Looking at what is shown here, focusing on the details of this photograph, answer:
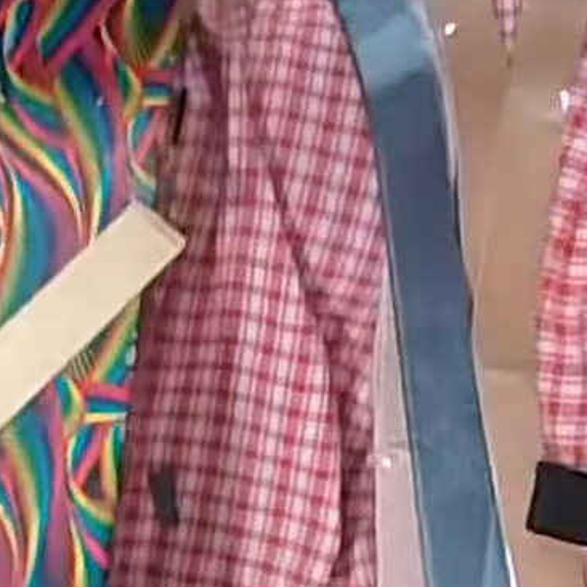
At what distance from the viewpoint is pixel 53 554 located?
1.111 ft

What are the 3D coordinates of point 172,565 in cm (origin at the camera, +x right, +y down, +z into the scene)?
(-4.7, 10.5, 45.5)

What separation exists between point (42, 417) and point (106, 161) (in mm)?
82

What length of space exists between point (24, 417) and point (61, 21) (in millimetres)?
127

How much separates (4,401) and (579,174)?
21.1 centimetres

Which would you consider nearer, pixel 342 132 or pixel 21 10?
pixel 21 10

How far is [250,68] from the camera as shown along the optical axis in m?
0.437

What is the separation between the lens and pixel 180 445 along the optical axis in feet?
1.473

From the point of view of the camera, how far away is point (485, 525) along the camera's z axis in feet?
1.404

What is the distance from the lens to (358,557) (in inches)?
18.40

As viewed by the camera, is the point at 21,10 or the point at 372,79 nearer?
the point at 21,10

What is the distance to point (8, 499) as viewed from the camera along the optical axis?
0.342 metres

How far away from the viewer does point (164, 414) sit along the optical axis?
1.459 feet

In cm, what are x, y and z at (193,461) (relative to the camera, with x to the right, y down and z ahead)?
(-3.9, 6.4, 45.0)

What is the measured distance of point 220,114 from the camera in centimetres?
42.6

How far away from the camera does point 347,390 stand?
470 millimetres

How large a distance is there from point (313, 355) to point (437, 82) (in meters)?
0.111

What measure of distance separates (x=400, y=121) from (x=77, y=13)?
12.7cm

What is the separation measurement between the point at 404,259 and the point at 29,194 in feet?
0.474

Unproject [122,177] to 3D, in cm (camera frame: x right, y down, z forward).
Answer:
(-5.3, -3.6, 36.2)

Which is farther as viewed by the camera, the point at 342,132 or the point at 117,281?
the point at 342,132
